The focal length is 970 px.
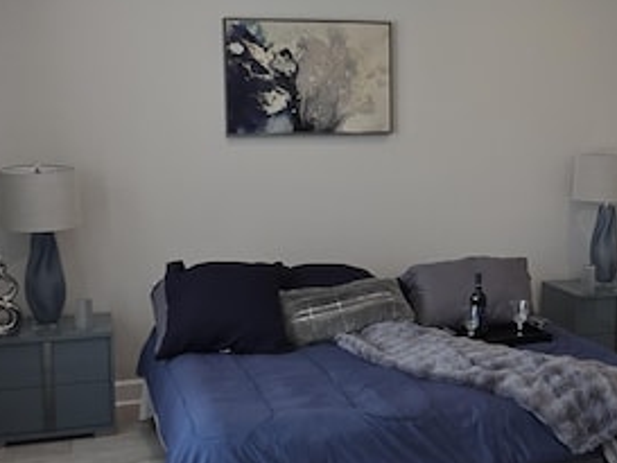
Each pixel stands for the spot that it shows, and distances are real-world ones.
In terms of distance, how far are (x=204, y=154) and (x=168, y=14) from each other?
2.37 feet

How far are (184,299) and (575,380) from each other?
1.83m

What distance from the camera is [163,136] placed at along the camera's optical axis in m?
5.09

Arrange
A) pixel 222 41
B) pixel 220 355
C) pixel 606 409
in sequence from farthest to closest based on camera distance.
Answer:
pixel 222 41, pixel 220 355, pixel 606 409

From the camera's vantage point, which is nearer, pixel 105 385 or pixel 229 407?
pixel 229 407

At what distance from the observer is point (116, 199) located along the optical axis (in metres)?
5.09

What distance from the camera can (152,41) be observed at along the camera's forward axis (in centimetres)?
505

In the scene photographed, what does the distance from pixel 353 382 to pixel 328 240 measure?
1604mm

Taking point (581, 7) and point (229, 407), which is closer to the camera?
point (229, 407)

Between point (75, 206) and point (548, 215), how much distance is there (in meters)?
2.62

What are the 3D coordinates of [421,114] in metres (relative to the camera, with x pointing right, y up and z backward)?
(0.63, 0.65, -5.36)

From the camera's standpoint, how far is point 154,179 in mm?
5106

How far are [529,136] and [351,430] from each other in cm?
275

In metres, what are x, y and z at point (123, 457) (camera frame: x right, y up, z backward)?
(-0.81, -1.00, -4.48)

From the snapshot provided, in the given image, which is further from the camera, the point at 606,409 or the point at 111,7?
the point at 111,7

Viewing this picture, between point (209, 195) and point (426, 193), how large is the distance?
3.90 ft

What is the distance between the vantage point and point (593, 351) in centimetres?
419

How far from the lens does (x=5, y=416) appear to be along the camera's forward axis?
4.65 m

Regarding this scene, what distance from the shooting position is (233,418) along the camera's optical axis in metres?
3.40

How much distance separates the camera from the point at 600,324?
5232 millimetres

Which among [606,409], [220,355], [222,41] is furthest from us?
[222,41]

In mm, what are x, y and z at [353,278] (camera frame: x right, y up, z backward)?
(236, -241, -4944)

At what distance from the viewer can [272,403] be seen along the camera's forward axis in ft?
11.7
